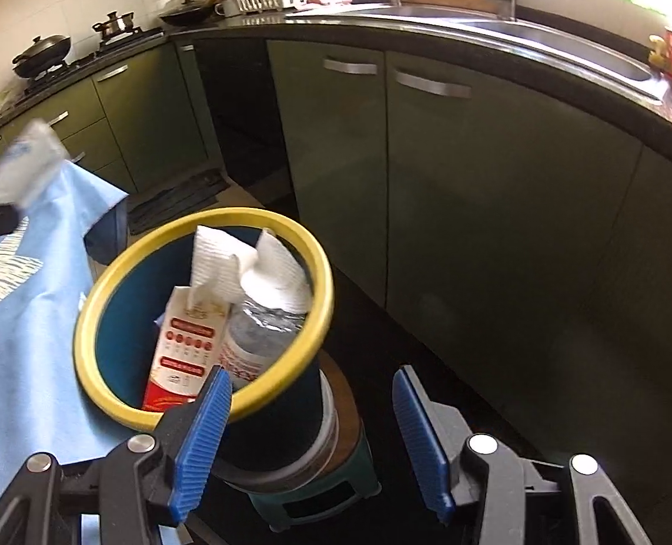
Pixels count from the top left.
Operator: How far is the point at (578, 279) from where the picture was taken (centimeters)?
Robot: 41.4 centimeters from the camera.
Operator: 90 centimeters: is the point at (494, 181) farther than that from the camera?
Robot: nope
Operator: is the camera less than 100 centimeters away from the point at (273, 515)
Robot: yep
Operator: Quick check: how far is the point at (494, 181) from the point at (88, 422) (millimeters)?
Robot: Somewhere around 536 millimeters.
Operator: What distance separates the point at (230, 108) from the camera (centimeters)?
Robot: About 111.2 centimeters.
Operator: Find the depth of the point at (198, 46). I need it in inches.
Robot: Around 41.2 inches.
